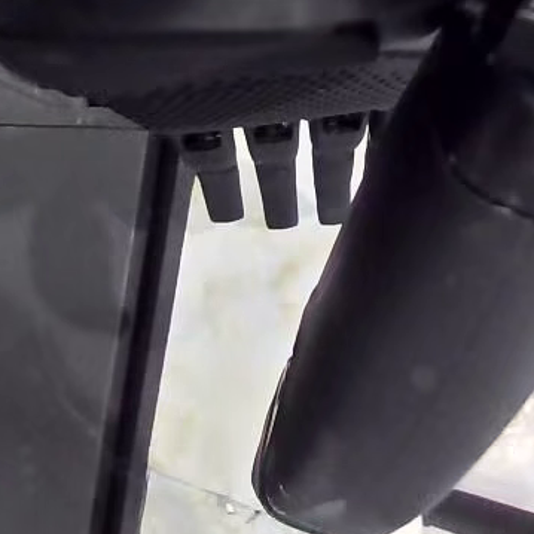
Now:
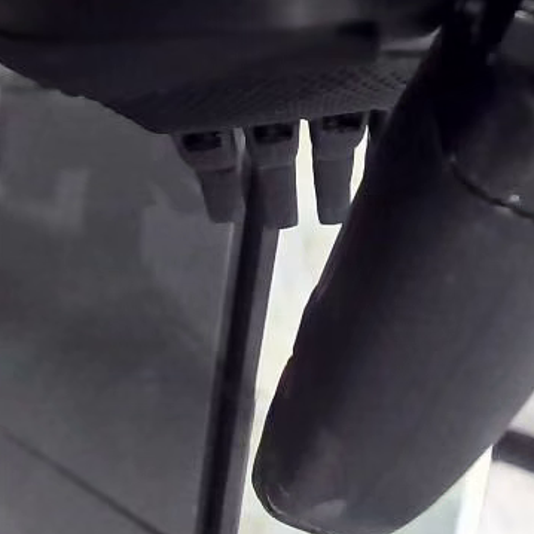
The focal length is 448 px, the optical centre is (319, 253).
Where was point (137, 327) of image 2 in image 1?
[16, 398]
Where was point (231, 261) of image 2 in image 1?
[126, 319]
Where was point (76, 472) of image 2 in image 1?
out of view
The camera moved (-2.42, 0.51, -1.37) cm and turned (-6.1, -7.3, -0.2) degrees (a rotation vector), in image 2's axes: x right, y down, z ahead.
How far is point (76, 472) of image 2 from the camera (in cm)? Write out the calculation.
Same point in image 1: out of view, so can't triangulate
Depth ≈ 39.6 cm
